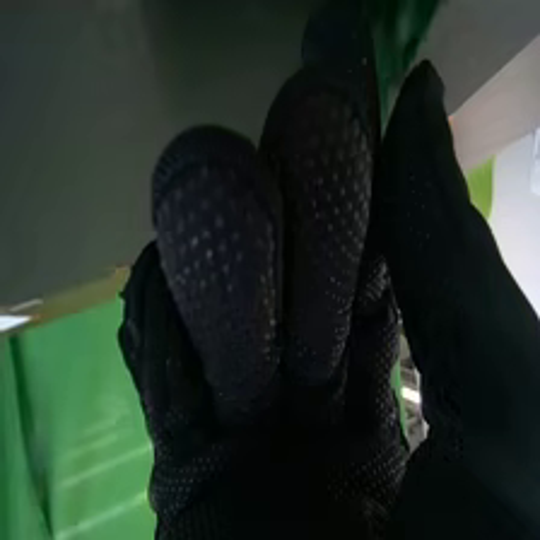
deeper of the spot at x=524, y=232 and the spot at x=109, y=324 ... The spot at x=524, y=232
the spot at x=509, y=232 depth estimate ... 2277 millimeters
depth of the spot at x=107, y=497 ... 1152 millimeters
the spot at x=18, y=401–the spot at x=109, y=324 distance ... 384 millimeters
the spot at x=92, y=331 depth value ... 1174 millimeters
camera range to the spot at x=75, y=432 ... 1144 millimeters
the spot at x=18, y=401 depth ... 1116 millimeters
